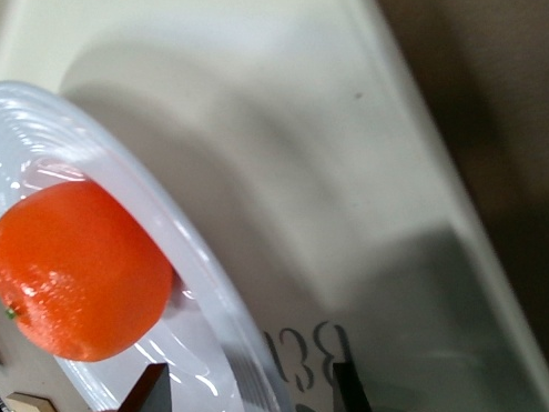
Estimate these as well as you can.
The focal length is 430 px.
Question: Which of the two, the orange near column 79, row 271 or point column 430, row 177, is further from the camera?
Answer: orange near column 79, row 271

Question: What distance is the tray near column 346, row 177 from the camera at, in cm?
Answer: 11.7

Question: What distance separates the tray near column 346, row 177 from the plate near column 224, row 322, in cm?
Answer: 5.5

Question: Which of the plate near column 224, row 322 and point column 113, row 379 is at the greater distance from the camera?
Answer: point column 113, row 379

Question: Does the camera see point column 544, row 27 from a shorter distance than point column 227, row 92? Answer yes or no.
Answer: yes

